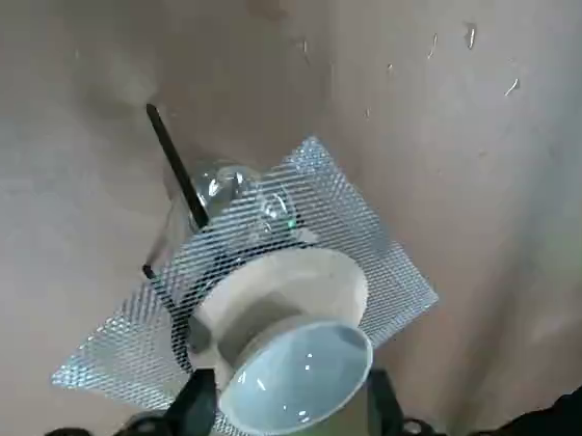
The crucible seen at [292, 358] measures 5.9cm across.
Along the camera's viewing axis, the crucible seen at [292, 358] is 14.9cm out.
